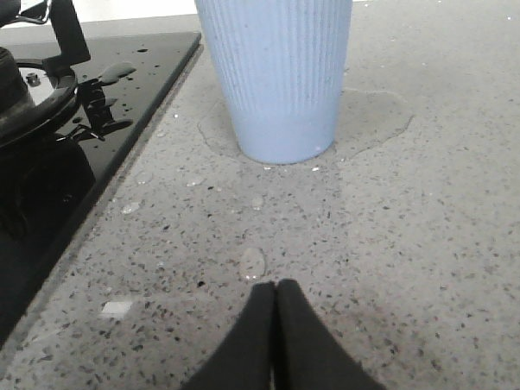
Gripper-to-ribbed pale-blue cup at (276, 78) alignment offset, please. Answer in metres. Left: 0.001 m, up: 0.055 m
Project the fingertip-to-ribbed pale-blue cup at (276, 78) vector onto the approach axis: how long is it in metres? Roughly 0.099 m
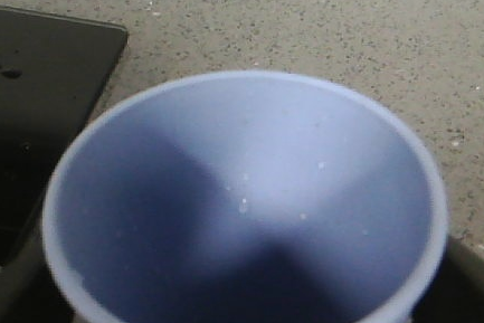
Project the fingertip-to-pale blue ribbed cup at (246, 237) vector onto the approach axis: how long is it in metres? Roughly 0.030 m
